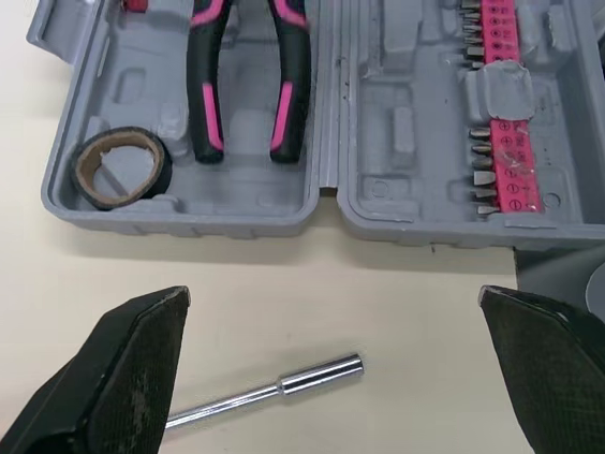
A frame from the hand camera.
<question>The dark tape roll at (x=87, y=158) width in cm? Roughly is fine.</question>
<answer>4</answer>
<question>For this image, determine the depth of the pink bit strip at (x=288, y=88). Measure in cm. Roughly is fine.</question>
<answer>18</answer>
